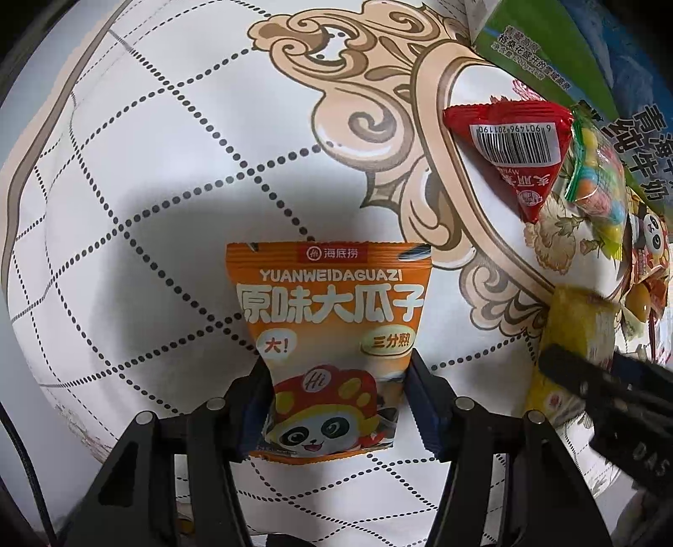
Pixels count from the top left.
Could you estimate how far the spot at (380, 350) is from the camera (centimetres)? -> Approximately 9 cm.
Compute the depth of the spot at (128, 327) in camera coordinates. Answer in centimetres. -> Maybe 10 cm.
Depth estimate for the spot at (307, 361), please. Answer in centimetres. -> Approximately 9 cm.
In this picture, how far from the camera is the spot at (182, 266) (centimetres)? -> It's about 10 cm away.
For the log: distance between the spot at (380, 350) and the spot at (459, 470) (centimetres)? -> Around 5 cm.
What's the depth to the spot at (266, 186) (centimetres)? -> Looks like 9 cm.
Is the spot at (511, 250) less than 20 cm from the camera? Return a boolean. -> True
depth from camera for the spot at (459, 470)
Answer in centimetres. -> Around 5 cm.
